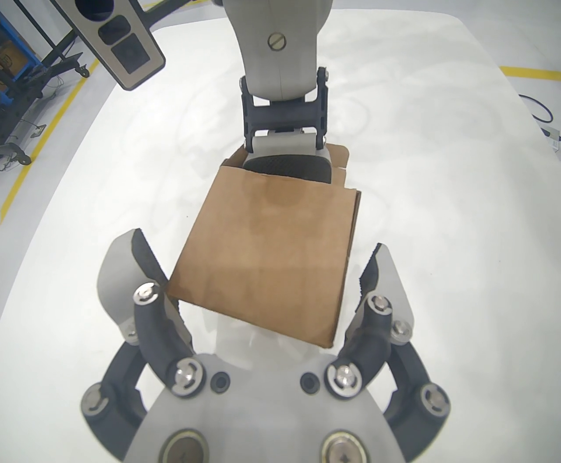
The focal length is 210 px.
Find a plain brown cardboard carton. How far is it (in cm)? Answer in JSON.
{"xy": [264, 258], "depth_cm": 9.5}
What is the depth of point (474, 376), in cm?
13.2
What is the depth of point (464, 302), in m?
0.153
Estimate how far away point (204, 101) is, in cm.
28.3
